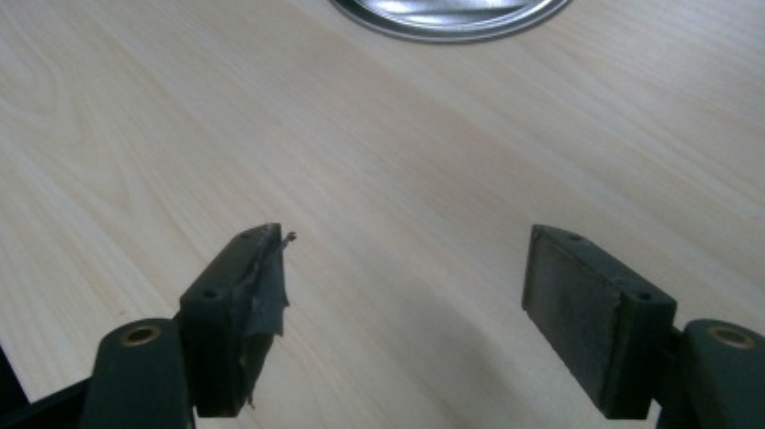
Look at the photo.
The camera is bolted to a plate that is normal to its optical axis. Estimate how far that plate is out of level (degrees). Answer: 28°
